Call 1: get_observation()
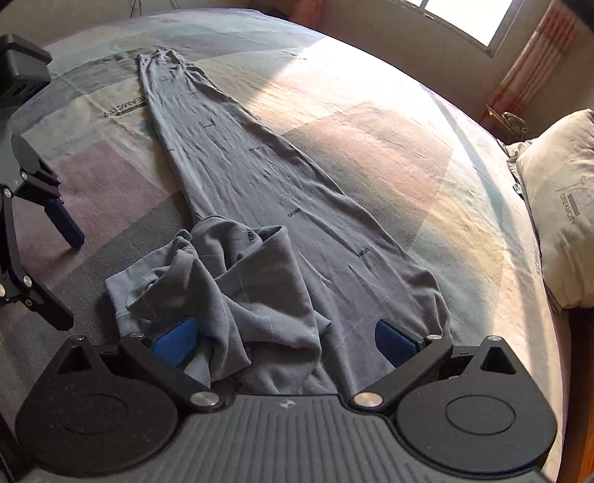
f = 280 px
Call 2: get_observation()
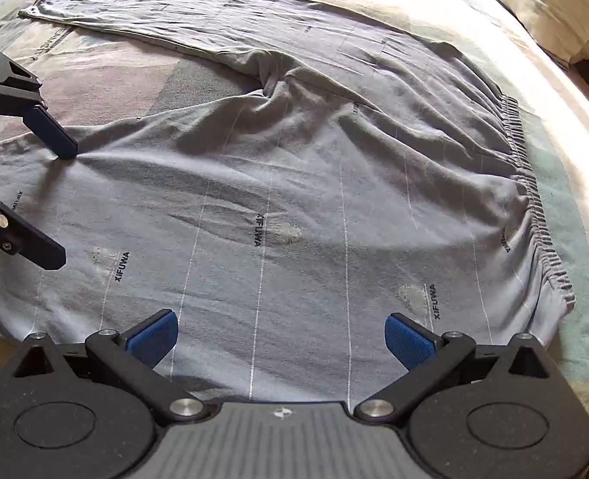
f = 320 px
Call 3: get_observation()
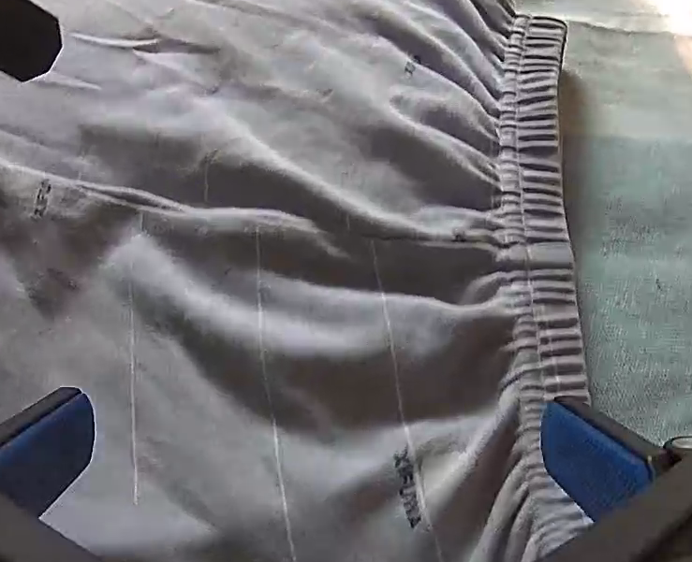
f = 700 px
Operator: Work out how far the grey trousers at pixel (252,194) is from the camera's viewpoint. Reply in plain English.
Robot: 22.4 centimeters, roughly.
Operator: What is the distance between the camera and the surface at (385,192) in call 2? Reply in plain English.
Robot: Looks like 20.9 centimeters.
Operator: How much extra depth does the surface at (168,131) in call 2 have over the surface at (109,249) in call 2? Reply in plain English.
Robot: Something like 3.8 centimeters.
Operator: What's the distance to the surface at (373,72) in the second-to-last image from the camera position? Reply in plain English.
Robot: About 26.9 centimeters.
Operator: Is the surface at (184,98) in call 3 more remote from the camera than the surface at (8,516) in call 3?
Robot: Yes.
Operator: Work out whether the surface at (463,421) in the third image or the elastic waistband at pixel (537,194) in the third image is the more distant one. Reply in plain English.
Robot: The elastic waistband at pixel (537,194) in the third image is further.
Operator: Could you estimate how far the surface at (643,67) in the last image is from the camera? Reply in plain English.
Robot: I'd say 27.1 centimeters.
